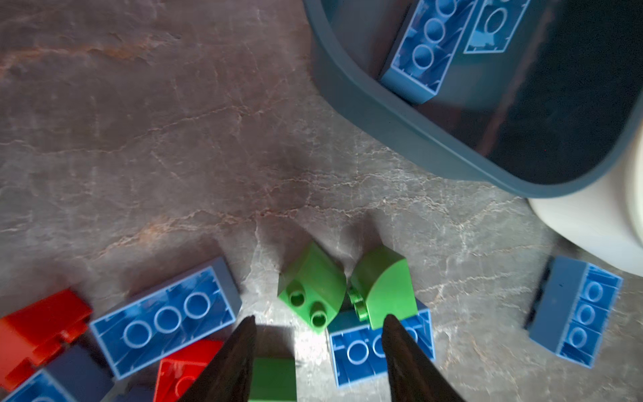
lens-to-pixel 198,253 distance (mm) ... 141
lens-to-pixel 507,150 distance (mm) ... 149
lens-to-pixel 132,277 distance (mm) ... 137
lens-to-pixel 422,31 distance (mm) ... 131
lens-to-pixel 97,351 distance (mm) ... 135
